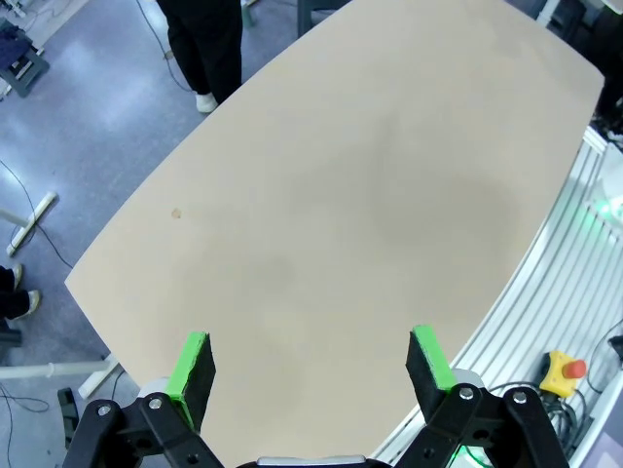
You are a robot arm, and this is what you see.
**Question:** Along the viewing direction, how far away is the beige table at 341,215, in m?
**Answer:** 0.559 meters

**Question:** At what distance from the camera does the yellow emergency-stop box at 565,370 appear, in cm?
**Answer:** 52.0 centimeters

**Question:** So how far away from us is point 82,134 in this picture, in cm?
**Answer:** 174.6 centimeters

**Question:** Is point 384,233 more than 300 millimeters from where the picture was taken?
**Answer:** Yes

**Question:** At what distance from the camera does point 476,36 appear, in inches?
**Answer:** 25.5 inches

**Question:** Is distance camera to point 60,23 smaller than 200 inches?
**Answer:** Yes

